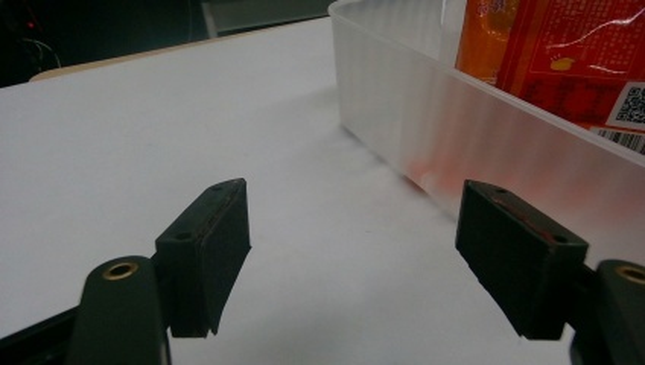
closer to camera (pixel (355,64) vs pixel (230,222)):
pixel (230,222)
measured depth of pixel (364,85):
23 cm
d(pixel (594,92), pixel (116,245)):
29 cm
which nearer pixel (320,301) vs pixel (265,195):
pixel (320,301)
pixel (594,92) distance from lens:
18 cm
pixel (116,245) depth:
20 cm
